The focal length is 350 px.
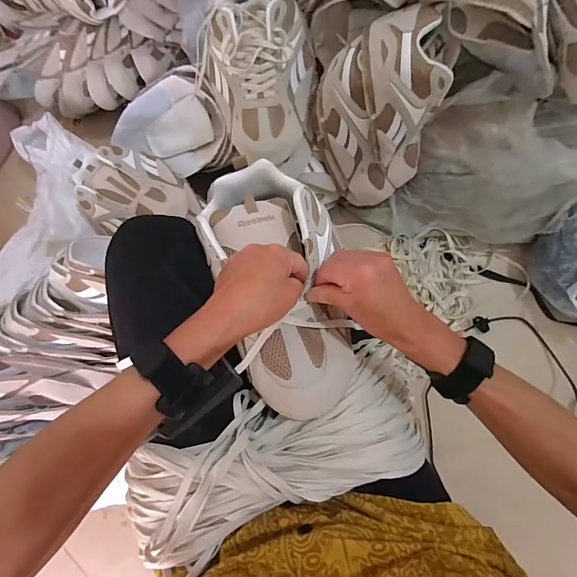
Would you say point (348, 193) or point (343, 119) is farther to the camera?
point (348, 193)

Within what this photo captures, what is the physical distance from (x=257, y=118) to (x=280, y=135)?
0.138ft

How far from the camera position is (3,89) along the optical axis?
2.506 ft

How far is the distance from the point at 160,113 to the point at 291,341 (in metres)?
0.604

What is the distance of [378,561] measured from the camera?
0.276m

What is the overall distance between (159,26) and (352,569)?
2.977 ft

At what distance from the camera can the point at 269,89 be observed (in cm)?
52.3

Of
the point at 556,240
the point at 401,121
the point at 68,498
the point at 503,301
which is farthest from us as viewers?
the point at 503,301

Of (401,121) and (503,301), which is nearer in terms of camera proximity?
(401,121)

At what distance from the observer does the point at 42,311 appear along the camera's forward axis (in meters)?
0.521

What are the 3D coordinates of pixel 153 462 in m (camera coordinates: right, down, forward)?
(-0.125, 0.161, 0.318)

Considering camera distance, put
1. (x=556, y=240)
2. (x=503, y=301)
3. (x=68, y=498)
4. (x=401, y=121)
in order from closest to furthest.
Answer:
(x=68, y=498) → (x=401, y=121) → (x=556, y=240) → (x=503, y=301)

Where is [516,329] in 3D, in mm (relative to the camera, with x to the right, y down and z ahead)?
(438, 80, 669)

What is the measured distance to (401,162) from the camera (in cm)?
59.4

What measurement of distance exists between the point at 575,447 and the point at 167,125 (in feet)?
2.585

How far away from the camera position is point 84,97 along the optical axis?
0.707 m

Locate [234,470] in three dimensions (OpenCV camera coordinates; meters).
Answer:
(-0.049, 0.162, 0.307)

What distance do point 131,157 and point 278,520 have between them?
62.2 centimetres

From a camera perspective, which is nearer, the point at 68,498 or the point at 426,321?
the point at 68,498

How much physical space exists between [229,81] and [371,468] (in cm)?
55.1

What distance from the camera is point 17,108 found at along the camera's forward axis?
2.692 ft

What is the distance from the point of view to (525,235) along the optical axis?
2.076 ft

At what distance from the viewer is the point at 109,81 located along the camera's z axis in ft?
2.234
